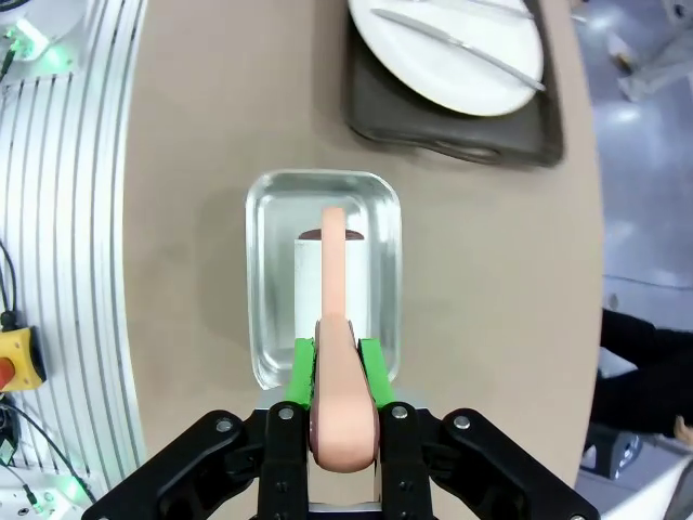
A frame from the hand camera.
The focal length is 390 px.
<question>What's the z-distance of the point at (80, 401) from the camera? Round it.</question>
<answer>44 cm</answer>
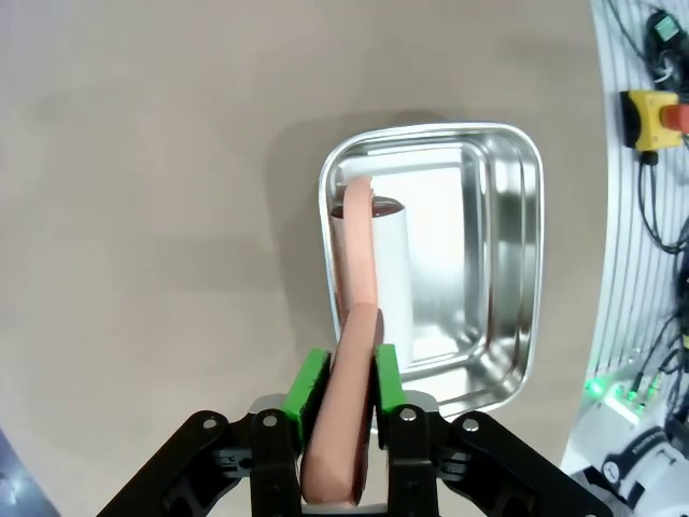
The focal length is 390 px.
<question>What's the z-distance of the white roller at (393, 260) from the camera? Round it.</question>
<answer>21 cm</answer>
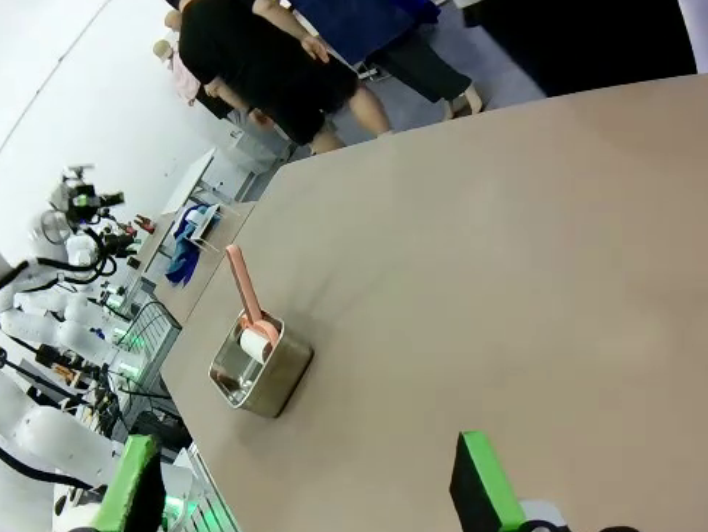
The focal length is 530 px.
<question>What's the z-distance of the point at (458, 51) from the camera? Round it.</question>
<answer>306 cm</answer>
